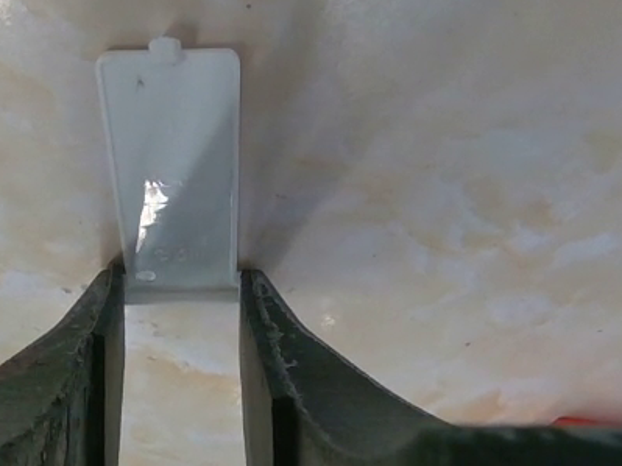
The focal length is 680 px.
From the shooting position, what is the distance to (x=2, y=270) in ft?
0.456

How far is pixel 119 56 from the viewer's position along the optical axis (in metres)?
0.107

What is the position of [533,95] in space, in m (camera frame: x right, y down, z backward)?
(0.039, -0.024, -0.124)

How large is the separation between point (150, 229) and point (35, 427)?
73 millimetres

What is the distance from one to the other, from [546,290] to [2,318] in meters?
0.125

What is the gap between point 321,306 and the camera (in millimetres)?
159

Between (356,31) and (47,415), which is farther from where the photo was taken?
(356,31)

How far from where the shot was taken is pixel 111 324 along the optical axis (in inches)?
4.13

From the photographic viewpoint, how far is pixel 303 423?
0.234 ft

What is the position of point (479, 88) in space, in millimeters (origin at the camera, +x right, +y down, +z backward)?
(29, -25, -122)

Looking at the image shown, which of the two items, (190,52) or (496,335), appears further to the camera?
(496,335)

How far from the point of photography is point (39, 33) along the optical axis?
0.335 ft

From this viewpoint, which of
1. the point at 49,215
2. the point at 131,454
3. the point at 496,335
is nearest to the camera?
the point at 49,215

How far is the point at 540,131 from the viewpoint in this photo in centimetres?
13.0

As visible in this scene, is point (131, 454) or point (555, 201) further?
point (131, 454)

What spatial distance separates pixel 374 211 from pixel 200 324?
51 mm

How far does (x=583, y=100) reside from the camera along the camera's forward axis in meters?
0.127

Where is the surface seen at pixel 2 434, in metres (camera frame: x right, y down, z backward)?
(-0.030, 0.019, -0.062)

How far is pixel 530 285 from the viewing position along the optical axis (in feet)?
0.532

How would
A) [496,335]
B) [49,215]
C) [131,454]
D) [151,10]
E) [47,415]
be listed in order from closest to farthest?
[47,415]
[151,10]
[49,215]
[496,335]
[131,454]

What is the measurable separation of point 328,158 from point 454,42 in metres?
0.030

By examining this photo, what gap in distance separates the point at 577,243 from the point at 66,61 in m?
0.112

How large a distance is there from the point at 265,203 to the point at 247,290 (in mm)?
19
